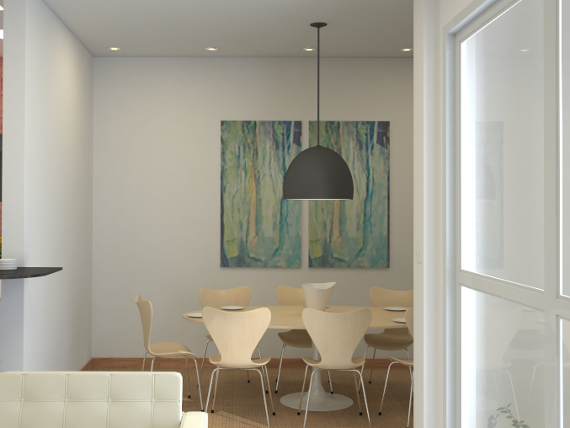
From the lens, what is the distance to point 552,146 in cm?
312

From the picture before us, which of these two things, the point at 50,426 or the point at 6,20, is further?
the point at 6,20

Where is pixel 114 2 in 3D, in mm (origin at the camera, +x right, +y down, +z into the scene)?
(-1297, -1616, 5585)

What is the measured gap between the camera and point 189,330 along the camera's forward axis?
25.0 feet

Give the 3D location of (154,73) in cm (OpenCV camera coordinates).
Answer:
(-134, -144, 758)

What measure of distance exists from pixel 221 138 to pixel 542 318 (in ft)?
15.9

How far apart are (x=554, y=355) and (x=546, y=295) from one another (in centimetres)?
25

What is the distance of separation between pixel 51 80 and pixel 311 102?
2852 mm

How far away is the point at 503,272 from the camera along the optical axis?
12.2ft

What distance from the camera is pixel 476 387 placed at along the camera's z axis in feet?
13.5

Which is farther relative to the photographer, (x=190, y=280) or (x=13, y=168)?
(x=190, y=280)

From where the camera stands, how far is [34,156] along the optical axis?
5.29m

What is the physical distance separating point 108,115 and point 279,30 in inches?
83.1

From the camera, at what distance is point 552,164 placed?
10.2ft

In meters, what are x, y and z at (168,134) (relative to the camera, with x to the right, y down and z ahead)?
(-1.20, -0.82, 7.59)

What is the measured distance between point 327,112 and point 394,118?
0.69 m

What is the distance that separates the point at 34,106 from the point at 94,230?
246cm

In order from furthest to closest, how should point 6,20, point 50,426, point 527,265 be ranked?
point 6,20 > point 527,265 > point 50,426

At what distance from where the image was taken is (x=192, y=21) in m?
6.20

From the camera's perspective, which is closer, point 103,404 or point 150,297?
point 103,404

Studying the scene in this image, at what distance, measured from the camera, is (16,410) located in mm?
3034

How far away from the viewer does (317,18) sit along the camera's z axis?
617cm

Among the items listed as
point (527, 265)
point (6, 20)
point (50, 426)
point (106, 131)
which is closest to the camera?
point (50, 426)
